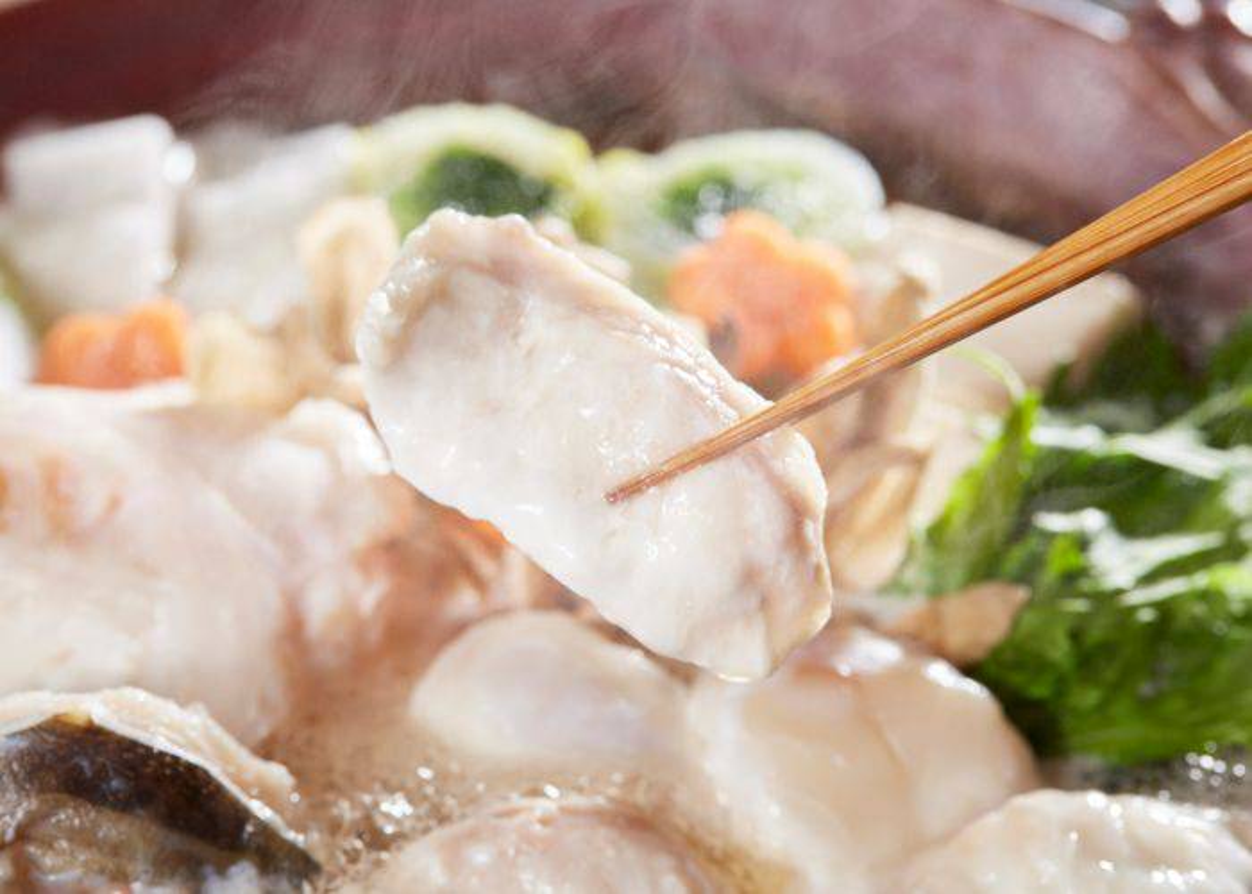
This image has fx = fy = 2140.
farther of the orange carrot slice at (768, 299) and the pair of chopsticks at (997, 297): The orange carrot slice
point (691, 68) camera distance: 492 millimetres
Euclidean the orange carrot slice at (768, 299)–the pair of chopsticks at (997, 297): 178 millimetres
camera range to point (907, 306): 381 millimetres
